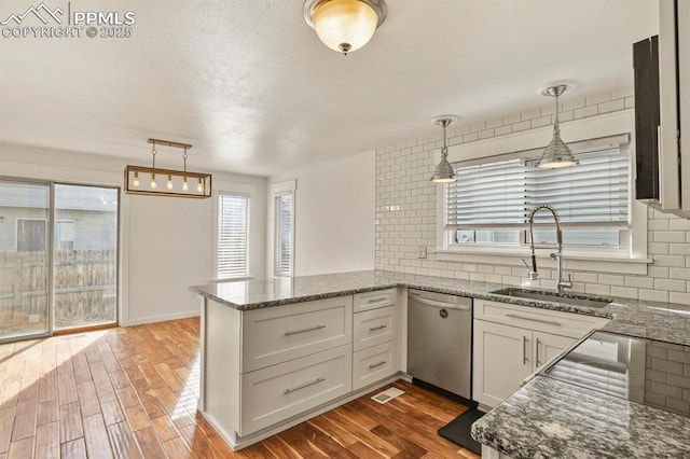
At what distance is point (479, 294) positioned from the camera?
2.51m

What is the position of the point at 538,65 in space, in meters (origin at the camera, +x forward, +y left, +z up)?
(2.10, -1.19, 1.02)

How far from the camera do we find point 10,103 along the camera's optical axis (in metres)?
2.73

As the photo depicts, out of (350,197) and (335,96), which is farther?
(350,197)

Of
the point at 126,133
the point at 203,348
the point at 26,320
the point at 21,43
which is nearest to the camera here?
the point at 21,43

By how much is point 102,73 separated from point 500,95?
276cm

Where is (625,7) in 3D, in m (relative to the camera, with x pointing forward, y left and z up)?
(1.56, -1.29, 1.02)

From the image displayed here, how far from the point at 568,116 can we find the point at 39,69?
12.2ft

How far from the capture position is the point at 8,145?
4016mm

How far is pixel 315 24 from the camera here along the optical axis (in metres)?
1.57

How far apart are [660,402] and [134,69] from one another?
2863 mm

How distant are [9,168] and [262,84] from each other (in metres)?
3.77

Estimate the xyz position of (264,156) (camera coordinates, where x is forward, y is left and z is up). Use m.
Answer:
(4.65, 1.10, 0.99)

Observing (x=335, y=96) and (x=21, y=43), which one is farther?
(x=335, y=96)

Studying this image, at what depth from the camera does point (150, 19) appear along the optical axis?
5.46 ft

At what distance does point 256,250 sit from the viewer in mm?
6188

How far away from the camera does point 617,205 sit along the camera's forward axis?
246cm

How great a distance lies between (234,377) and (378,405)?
3.87ft

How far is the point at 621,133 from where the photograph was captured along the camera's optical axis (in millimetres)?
2396

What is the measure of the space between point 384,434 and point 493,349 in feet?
3.17

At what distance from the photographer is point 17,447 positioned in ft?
6.81

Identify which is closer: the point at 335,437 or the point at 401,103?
the point at 335,437

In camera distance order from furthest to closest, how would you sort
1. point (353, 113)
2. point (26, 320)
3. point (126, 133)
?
point (26, 320) > point (126, 133) > point (353, 113)
